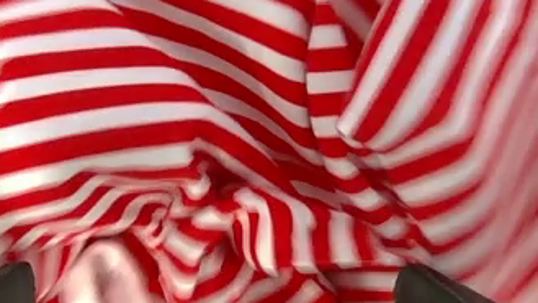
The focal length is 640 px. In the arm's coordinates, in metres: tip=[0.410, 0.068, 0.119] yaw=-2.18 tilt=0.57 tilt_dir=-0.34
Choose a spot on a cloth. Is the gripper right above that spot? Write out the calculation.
Cloth: pixel (300, 104)
Spot straight below the gripper: (218, 264)
Offset right in the picture ≈ 0.018 m
Offset up in the picture ≈ 0.038 m
Picture right, in the arm's axes = (cos(yaw), sin(yaw)) = (cos(-2.18), sin(-2.18)) = (-0.572, -0.820)
Picture up, in the arm's axes = (-sin(yaw), cos(yaw)) = (0.820, -0.572)
Move = offset right * picture right + offset up * picture up = 0.018 * (-0.572, -0.820) + 0.038 * (0.820, -0.572) = (0.021, -0.036) m
Goal = tip + move = (0.410, 0.068) + (0.021, -0.036) = (0.431, 0.032) m
Length of the move = sqrt(0.021^2 + (-0.036)^2) = 0.042 m
Lined up (within 0.02 m)? 0.042 >= 0.02, so no
